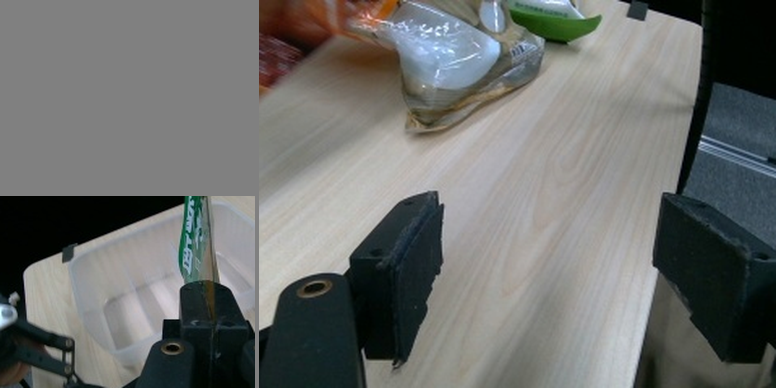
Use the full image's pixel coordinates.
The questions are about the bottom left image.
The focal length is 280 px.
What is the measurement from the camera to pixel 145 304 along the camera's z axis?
1.352ft

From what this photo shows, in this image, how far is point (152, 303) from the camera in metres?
0.410

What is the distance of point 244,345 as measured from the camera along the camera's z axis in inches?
2.70

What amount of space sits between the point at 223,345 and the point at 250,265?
33.3 cm

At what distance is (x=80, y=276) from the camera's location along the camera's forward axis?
0.392 meters

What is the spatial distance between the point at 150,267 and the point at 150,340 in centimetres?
15.2

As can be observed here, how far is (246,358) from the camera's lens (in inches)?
2.54

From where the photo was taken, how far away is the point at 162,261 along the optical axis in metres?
0.434

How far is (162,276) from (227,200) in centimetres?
24.1

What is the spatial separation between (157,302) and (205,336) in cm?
33.5

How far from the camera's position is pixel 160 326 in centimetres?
37.7

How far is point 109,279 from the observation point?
16.91 inches

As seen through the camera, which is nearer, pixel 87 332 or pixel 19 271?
pixel 87 332

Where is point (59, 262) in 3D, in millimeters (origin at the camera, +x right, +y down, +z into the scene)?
(-124, -55, 544)

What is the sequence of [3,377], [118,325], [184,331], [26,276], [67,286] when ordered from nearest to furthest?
[184,331], [3,377], [118,325], [67,286], [26,276]

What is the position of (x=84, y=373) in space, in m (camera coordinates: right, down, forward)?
(-0.052, 0.102, 0.366)

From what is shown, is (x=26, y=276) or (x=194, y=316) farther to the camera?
(x=26, y=276)
